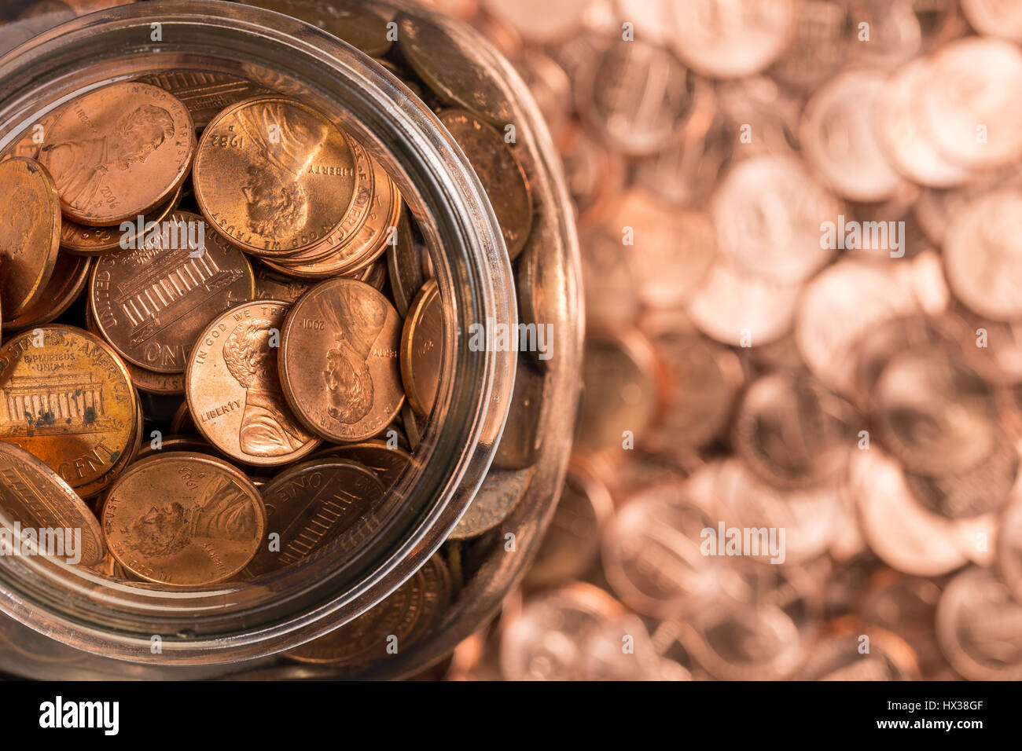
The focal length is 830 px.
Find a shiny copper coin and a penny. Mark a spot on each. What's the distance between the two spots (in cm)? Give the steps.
Shiny copper coin: at (169, 291), depth ≈ 9.9 cm
Penny: at (184, 520), depth ≈ 9.7 cm
Gap in the image plane ≈ 2.7 cm
Depth gap = 9.9 - 9.7 = 0.2 cm
Distance = √(gap in the image plane² + depth gap²) = √(2.7² + 0.2²) = 2.7 cm
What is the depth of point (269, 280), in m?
0.101
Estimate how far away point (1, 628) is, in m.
0.105
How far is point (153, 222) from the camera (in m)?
0.097
